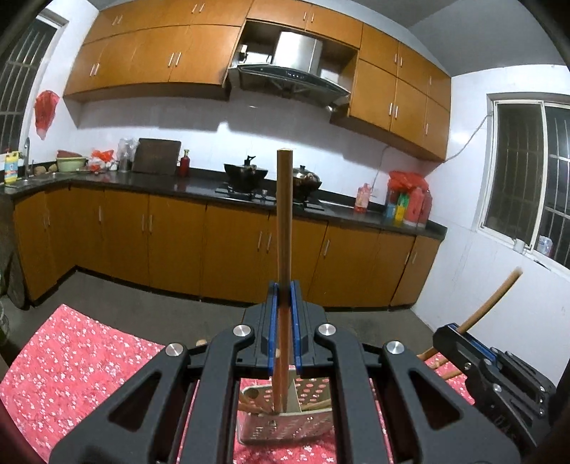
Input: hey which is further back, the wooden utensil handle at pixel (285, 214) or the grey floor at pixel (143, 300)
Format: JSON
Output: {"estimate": "grey floor"}
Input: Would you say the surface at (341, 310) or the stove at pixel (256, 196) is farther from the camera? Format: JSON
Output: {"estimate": "surface at (341, 310)"}
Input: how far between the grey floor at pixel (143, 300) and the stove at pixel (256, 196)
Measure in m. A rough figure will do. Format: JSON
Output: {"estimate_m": 1.1}
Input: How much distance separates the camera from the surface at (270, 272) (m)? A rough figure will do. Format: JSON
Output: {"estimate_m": 1.4}
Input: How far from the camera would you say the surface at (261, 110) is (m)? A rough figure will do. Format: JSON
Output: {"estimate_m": 1.6}
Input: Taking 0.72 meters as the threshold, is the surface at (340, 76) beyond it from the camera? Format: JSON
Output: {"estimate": true}
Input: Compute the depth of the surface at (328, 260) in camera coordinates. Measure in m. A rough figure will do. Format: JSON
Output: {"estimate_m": 1.5}
